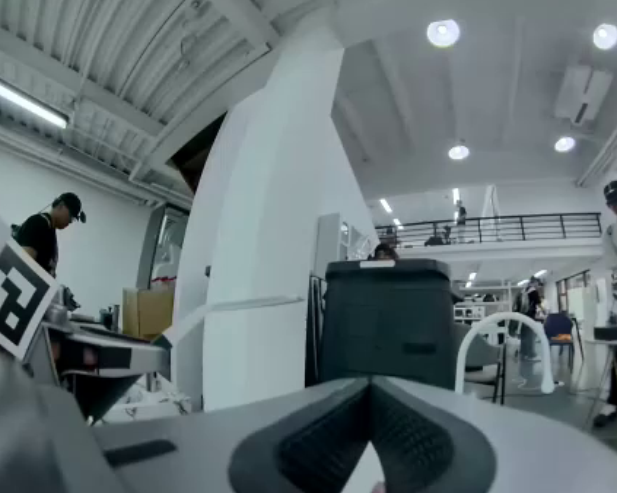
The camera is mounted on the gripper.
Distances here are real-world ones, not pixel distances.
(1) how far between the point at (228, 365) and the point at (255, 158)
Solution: 61 cm or so.
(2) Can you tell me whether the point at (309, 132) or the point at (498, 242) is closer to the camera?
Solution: The point at (309, 132) is closest.
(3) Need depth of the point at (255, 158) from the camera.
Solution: Around 72 cm.
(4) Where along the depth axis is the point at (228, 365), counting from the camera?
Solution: I'd estimate 55 cm.
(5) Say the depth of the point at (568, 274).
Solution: Close to 308 cm.
